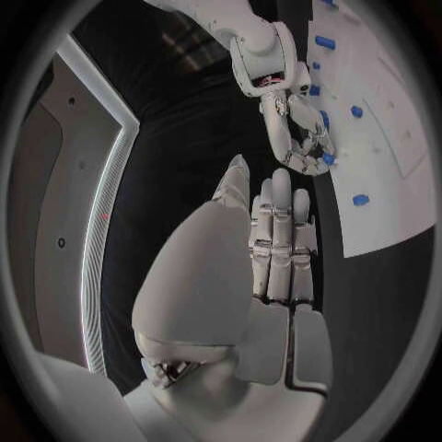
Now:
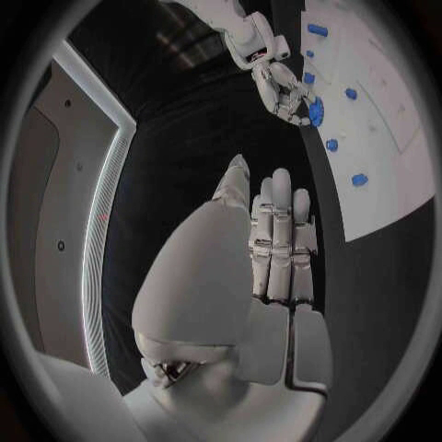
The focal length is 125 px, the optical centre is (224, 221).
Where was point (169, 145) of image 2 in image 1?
[172, 148]
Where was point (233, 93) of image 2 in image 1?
[236, 98]
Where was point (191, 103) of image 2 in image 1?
[195, 106]
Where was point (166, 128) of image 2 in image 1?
[169, 130]
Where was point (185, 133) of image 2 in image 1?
[188, 136]
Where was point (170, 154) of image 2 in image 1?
[173, 156]
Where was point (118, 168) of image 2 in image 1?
[120, 167]
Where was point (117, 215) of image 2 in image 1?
[118, 215]
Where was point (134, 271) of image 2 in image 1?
[134, 271]
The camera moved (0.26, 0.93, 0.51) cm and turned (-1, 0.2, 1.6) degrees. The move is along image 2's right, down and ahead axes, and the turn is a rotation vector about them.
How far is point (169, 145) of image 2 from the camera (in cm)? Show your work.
In image 1: (172, 148)
Lens distortion: too large to triangulate
Depth by eye ≈ 97.4 cm
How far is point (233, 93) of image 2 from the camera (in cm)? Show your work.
In image 1: (236, 98)
Lens distortion: small
Without the rotation = (236, 98) rotated by (1, -0.2, -1.6) degrees = (232, 93)
Shift in x = 232 - 233 = -1 px, too small to triangulate
Depth by eye ≈ 86.9 cm
